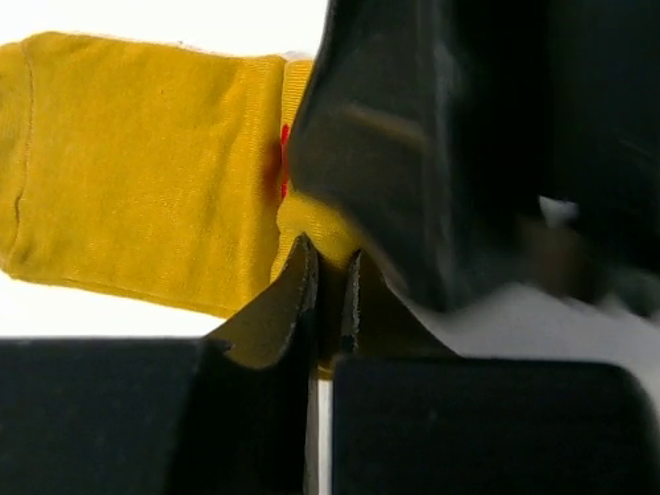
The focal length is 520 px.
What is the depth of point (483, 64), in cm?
6.4
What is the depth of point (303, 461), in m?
0.068
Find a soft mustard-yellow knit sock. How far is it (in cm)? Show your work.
Location: (110, 170)
Endpoints: (106, 291), (132, 42)
Size in the image = √((132 - 106)² + (291 - 42)²) = 250 px
Actual size ≈ 8.4 cm
Depth = focal length × actual size / size in the image = 520 × 8.4 / 250 = 17.5 cm
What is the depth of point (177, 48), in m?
0.173
